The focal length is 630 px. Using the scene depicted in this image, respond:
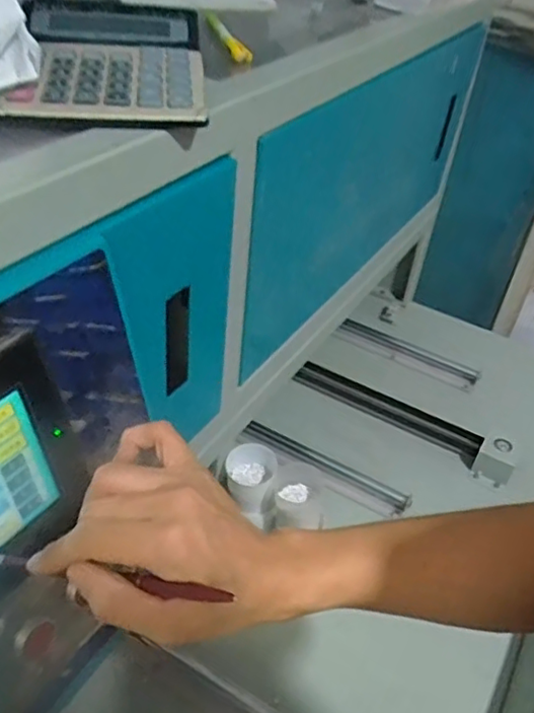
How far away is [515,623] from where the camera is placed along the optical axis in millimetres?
363

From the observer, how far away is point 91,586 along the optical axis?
0.304 meters

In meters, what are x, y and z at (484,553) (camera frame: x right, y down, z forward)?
(0.126, 0.114, 0.357)

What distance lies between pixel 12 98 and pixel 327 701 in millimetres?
645

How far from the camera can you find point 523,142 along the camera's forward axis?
1353 millimetres

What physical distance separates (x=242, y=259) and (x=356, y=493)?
1.527 feet

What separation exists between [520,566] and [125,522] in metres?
0.222

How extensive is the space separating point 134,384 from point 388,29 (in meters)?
0.646

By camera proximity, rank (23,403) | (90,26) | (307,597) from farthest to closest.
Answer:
1. (90,26)
2. (23,403)
3. (307,597)

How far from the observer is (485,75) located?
4.168 feet

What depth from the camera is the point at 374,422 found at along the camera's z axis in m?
1.058

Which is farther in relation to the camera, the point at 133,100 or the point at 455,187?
the point at 455,187

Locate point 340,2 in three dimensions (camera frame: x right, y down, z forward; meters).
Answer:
(0.097, -0.462, 0.848)

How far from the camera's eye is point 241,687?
680mm

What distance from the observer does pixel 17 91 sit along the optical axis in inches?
16.84

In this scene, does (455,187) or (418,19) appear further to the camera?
(455,187)

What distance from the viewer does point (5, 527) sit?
1.241 ft

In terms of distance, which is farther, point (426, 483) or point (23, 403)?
point (426, 483)

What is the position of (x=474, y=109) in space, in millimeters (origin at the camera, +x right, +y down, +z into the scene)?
(423, -502, 1301)

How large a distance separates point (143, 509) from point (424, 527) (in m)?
0.164

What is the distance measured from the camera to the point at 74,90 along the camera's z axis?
443 millimetres

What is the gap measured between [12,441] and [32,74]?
255 mm

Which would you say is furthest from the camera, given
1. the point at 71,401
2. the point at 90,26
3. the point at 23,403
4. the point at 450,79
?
the point at 450,79
